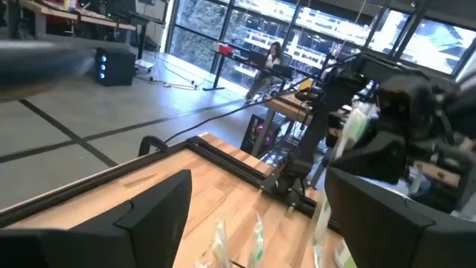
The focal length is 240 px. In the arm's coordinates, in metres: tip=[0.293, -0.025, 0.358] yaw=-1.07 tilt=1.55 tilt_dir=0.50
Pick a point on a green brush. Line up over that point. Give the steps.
Green brush: pixel (356, 123)
Where the gripper would land: below the image
Offset right in the image ~ 0.134 m
Offset up in the image ~ 0.184 m
Image right, in the arm's axes = (cos(yaw), sin(yaw)) = (cos(-1.07), sin(-1.07)) = (0.480, -0.877)
Image up, in the arm's axes = (-sin(yaw), cos(yaw)) = (0.877, 0.480)
Move = offset right * image right + offset up * image up = 0.134 * (0.480, -0.877) + 0.184 * (0.877, 0.480) = (0.226, -0.029) m
Target = tip + move = (0.293, -0.025) + (0.226, -0.029) = (0.519, -0.054) m
Length of the move = sqrt(0.226**2 + (-0.029)**2) = 0.228 m
Already lined up (within 0.02 m)? 0.228 >= 0.02, so no
